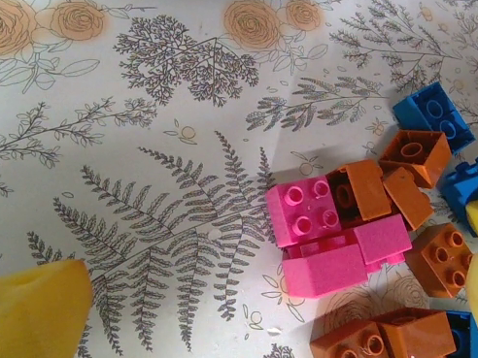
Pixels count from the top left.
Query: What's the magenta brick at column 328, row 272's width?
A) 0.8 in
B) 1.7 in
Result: A
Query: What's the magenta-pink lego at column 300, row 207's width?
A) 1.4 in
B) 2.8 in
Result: A
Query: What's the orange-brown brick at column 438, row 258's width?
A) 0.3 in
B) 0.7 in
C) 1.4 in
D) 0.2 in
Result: C
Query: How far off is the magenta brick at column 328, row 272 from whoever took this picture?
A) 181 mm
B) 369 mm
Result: A
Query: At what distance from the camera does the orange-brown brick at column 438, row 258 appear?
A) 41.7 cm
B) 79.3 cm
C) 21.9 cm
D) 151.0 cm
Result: C
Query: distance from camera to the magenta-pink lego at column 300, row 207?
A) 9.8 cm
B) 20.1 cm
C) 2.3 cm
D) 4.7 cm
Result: B
